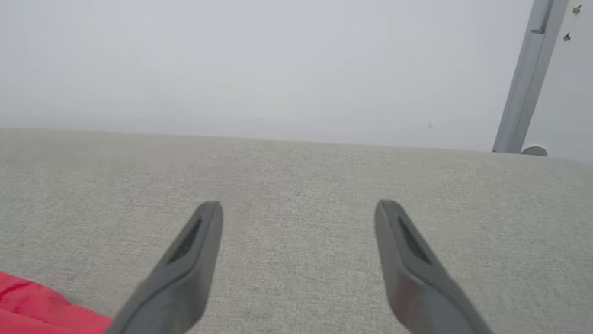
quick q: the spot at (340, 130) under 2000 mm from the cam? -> Yes
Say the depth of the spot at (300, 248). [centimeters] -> 29.9 cm
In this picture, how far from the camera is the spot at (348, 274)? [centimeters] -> 27.8 cm
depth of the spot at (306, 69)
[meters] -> 0.588 m
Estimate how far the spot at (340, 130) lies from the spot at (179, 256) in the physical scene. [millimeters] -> 567 mm
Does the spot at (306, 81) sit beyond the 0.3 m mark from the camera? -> Yes
